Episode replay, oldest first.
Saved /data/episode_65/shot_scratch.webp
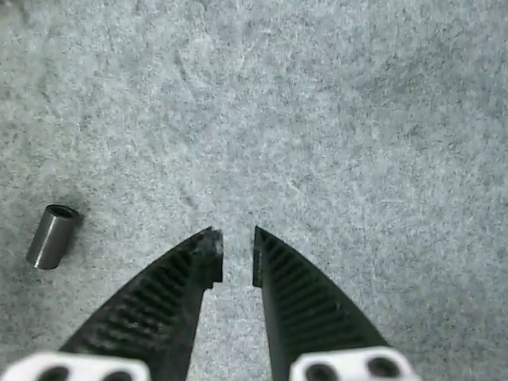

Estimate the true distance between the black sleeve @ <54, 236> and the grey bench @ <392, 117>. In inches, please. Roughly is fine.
~8 in

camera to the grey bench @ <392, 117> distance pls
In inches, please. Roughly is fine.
~8 in

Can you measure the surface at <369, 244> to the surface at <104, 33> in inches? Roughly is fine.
~7 in

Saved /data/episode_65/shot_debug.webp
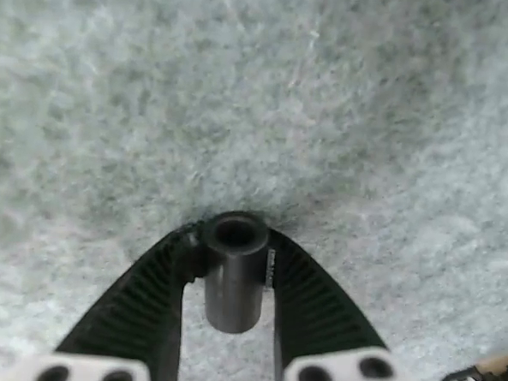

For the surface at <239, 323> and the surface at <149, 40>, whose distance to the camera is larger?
the surface at <239, 323>

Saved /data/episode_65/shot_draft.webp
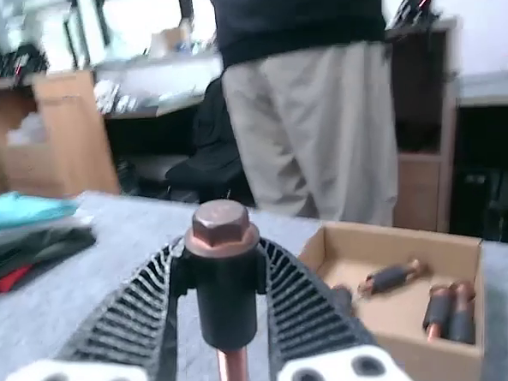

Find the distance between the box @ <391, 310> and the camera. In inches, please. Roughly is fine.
~14 in

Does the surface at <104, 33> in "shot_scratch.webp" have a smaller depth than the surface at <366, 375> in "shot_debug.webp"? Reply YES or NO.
NO

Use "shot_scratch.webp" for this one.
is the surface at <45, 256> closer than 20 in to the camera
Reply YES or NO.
YES

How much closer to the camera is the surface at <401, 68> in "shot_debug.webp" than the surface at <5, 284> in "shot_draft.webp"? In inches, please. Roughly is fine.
15 in

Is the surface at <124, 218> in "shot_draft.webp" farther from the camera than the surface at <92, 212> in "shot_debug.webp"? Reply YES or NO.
YES

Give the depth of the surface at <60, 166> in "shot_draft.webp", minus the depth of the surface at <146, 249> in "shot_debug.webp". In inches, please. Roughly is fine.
58 in

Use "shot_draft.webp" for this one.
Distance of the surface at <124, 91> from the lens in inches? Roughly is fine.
~88 in

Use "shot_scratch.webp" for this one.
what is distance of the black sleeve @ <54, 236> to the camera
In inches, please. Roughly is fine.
~9 in

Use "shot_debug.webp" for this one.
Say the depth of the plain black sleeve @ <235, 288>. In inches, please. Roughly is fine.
~4 in

